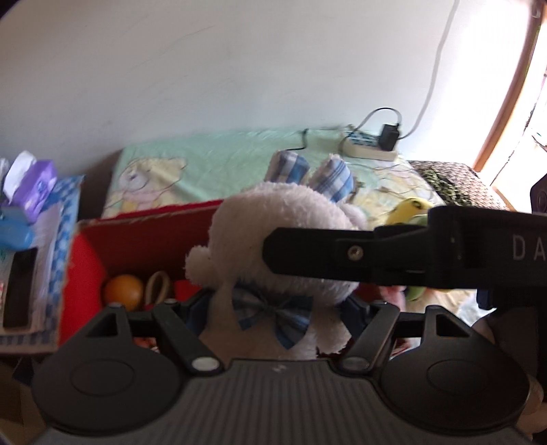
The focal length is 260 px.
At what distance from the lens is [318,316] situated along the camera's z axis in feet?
0.387

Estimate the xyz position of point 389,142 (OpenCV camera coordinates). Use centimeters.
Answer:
(28.6, -22.5, 60.8)

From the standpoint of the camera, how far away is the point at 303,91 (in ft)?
1.970

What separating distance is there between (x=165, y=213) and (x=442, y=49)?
94.0 centimetres

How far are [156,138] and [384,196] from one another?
0.573 meters

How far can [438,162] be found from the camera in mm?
1008

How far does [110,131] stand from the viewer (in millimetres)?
489

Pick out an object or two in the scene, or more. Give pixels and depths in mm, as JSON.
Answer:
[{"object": "open red cardboard box", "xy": [137, 236], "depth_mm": 260}, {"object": "smooth orange ball", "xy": [123, 292], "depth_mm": 252}]

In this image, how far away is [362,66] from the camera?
0.582m

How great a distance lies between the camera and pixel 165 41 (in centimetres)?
39.1

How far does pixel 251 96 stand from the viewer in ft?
1.868

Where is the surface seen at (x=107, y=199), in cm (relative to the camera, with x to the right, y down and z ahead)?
(-36.5, -5.9, 43.9)

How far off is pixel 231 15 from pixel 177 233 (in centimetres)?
47.4

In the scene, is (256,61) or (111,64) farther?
(256,61)

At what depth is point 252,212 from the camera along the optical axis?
0.365ft

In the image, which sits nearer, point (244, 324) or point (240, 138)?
point (244, 324)

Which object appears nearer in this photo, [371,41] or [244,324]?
[244,324]

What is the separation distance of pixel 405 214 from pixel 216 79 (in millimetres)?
495
